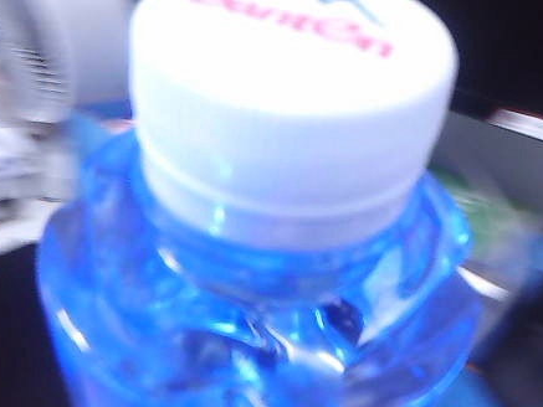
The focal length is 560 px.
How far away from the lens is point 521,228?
407mm

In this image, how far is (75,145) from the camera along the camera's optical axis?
533 mm

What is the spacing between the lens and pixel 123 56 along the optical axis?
58.8cm

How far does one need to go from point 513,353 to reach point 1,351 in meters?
0.323

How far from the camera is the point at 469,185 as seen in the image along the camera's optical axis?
44.0cm

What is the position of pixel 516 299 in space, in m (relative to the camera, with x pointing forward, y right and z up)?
(0.304, 0.132, -0.052)

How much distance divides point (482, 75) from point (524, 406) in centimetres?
18.9

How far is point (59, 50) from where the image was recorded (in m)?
0.553

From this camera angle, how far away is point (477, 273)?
1.094 ft

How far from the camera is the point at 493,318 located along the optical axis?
29.5cm

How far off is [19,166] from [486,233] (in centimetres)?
50.4

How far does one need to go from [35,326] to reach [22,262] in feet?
0.269

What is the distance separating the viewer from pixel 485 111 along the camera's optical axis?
347 millimetres

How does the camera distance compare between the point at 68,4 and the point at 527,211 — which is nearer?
the point at 527,211

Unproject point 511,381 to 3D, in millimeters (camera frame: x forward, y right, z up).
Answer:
(275, 117, -87)

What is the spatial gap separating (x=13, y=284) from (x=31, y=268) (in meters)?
0.022

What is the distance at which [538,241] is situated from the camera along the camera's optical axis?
412 millimetres

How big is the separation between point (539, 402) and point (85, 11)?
0.509 metres

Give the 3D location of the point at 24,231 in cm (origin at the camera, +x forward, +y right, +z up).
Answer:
(55.6, -23.9, -2.7)
